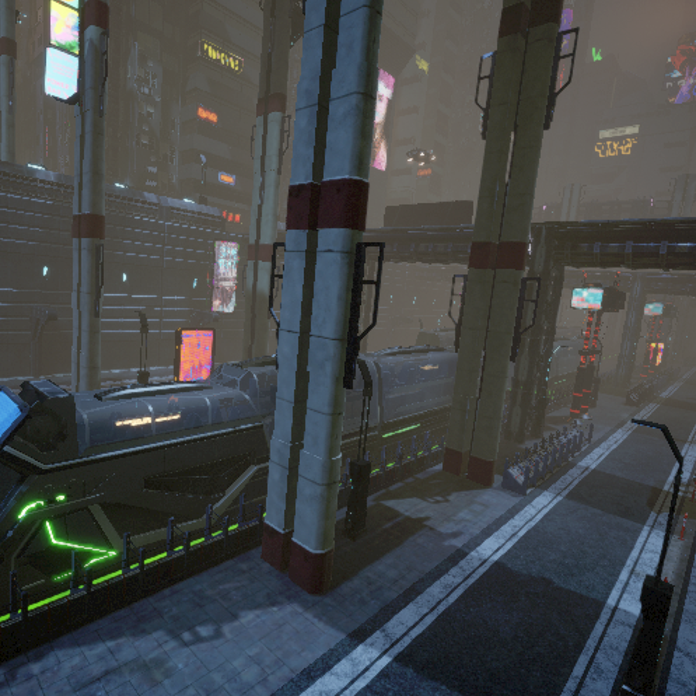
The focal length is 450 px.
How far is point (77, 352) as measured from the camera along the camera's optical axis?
21.3 m

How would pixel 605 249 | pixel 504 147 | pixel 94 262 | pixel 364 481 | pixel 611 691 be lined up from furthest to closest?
pixel 605 249, pixel 94 262, pixel 504 147, pixel 364 481, pixel 611 691

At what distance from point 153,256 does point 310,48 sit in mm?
28486

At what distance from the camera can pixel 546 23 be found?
17.2 metres

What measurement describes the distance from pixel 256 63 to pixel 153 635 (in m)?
57.3

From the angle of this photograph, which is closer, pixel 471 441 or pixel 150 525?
pixel 150 525

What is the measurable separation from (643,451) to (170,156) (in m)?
49.6

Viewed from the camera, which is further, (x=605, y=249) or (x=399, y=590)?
(x=605, y=249)

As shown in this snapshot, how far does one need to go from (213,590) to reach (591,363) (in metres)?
31.4

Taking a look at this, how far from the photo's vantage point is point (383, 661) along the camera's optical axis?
962 cm

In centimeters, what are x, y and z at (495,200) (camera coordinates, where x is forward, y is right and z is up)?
(1864, 589, 596)

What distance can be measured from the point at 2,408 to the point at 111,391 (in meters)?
2.51

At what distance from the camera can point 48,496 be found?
9.80 m

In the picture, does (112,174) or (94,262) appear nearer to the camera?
(94,262)

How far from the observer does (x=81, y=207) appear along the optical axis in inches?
792

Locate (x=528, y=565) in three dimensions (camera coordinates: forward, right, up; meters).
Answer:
(13.99, 5.42, -6.58)

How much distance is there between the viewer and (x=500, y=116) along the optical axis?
18373 mm

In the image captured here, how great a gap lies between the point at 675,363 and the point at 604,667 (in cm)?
8934

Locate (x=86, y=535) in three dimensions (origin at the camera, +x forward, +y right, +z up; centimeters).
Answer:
(1090, -665, -475)

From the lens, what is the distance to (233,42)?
47.9m

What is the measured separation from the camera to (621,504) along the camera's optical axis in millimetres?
19260

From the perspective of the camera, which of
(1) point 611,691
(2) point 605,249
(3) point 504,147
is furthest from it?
(2) point 605,249

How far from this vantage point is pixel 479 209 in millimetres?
19060
